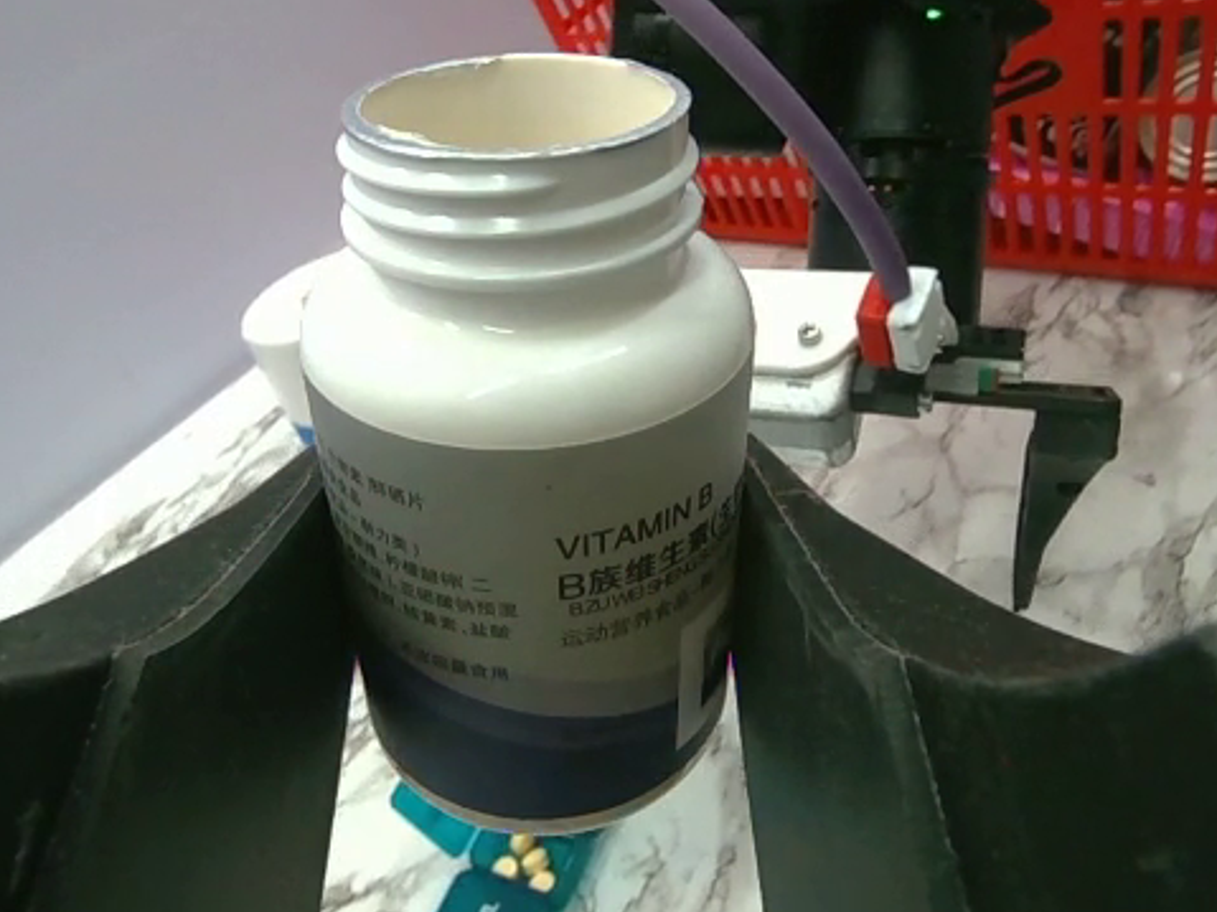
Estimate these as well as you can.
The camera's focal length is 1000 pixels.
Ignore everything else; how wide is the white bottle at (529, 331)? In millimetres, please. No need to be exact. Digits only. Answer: 45
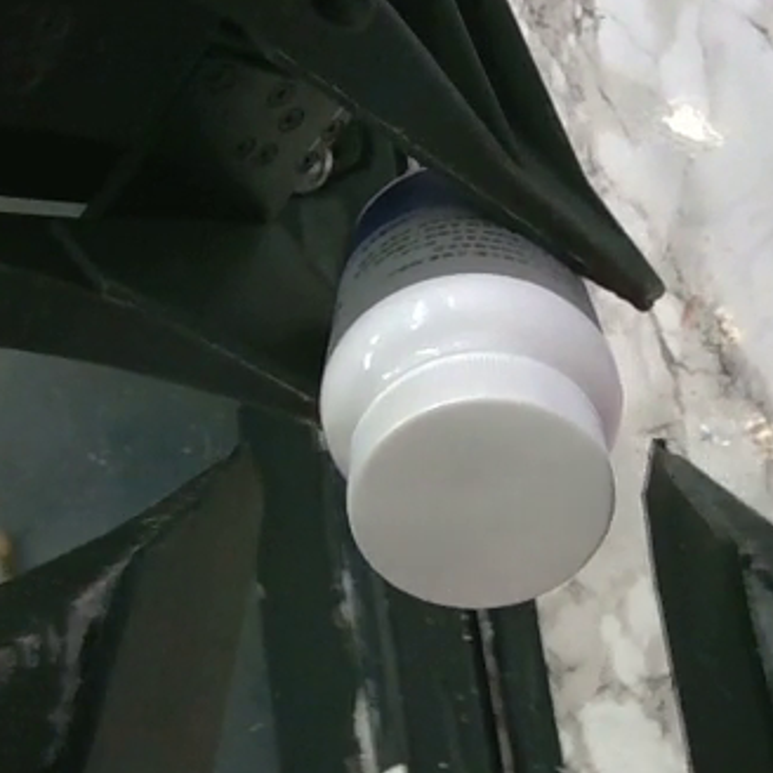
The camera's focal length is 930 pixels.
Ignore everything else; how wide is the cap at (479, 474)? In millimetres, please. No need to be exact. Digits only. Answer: 37
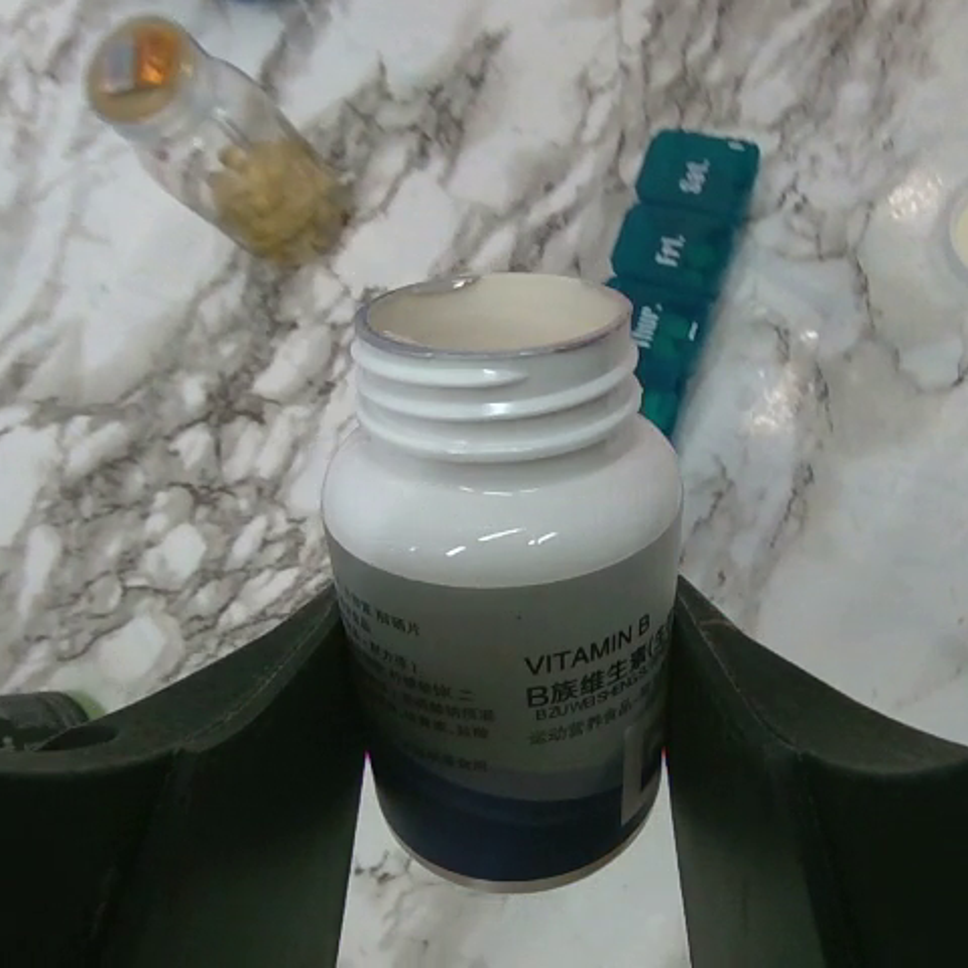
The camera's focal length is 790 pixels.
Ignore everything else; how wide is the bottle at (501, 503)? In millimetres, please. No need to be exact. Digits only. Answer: 45
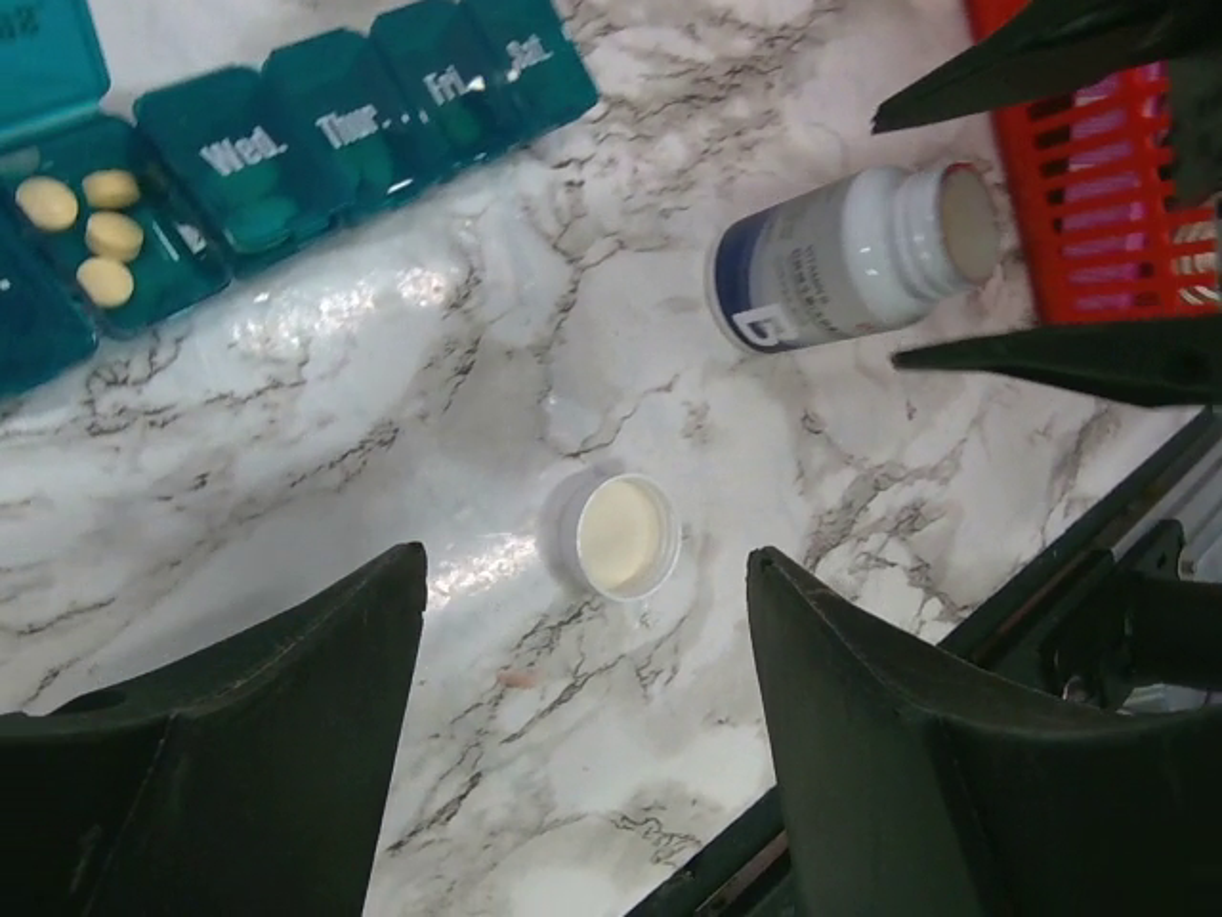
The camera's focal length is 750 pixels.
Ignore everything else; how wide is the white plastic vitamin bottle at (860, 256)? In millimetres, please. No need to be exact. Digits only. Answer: 47
